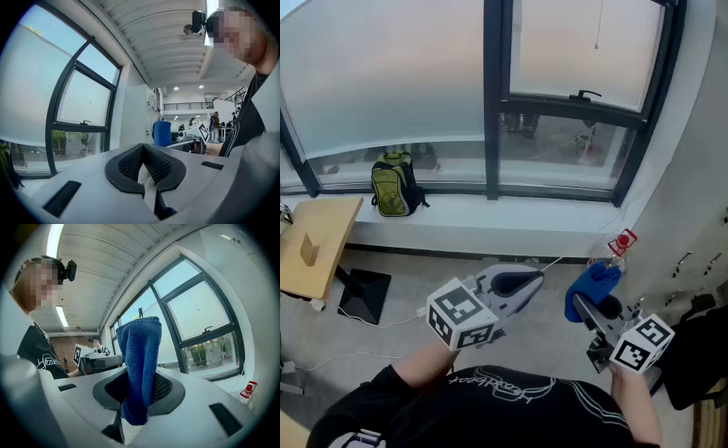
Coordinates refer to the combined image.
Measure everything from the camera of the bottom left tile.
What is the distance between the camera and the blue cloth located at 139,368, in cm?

I'd say 7.7 cm.

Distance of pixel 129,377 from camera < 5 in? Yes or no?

Yes.

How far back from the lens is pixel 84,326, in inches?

It's 107.6 in away.

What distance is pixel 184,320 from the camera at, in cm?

Somewhere near 92.9 cm.

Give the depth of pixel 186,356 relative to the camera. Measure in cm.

94.3 cm, roughly.

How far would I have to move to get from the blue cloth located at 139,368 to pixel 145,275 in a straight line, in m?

It's about 1.711 m.

